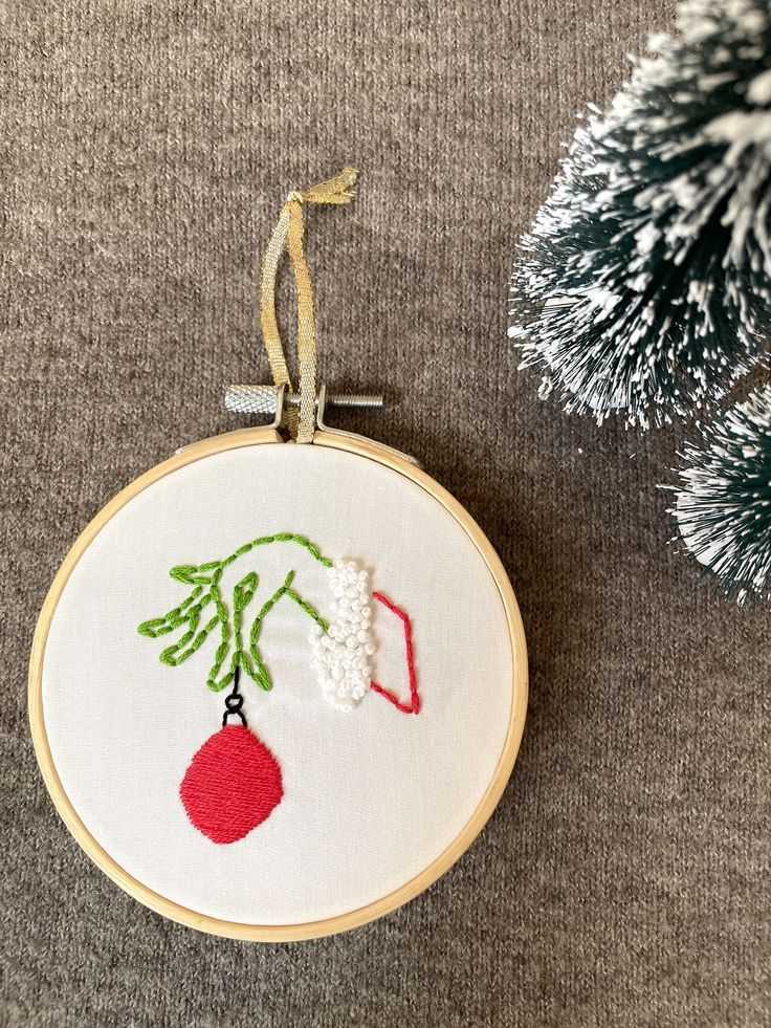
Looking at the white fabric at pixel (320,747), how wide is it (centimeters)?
~9.7 cm.
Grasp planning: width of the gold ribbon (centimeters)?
~1.2 cm.
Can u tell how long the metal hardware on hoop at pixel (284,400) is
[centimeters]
~4.5 cm.
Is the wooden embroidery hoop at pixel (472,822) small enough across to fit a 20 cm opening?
Yes.
